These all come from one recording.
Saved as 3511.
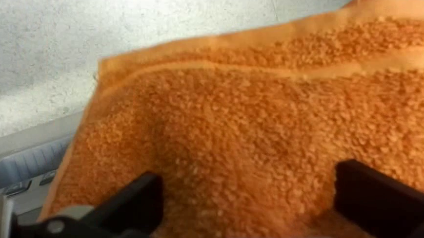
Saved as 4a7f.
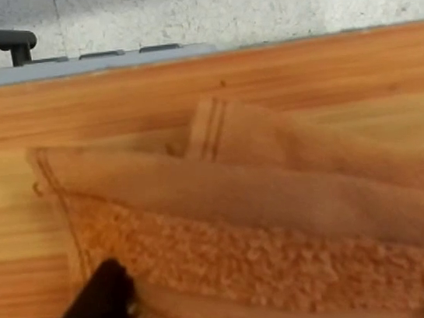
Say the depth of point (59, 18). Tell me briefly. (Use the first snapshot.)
Depth: 64.3 centimeters.
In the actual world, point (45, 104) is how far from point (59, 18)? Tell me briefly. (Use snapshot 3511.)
The distance is about 16.5 centimeters.
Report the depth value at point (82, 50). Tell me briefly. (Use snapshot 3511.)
Looks like 67.0 centimeters.
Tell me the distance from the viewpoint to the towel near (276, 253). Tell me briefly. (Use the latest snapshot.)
The camera is 13.0 centimeters from the towel near (276, 253).
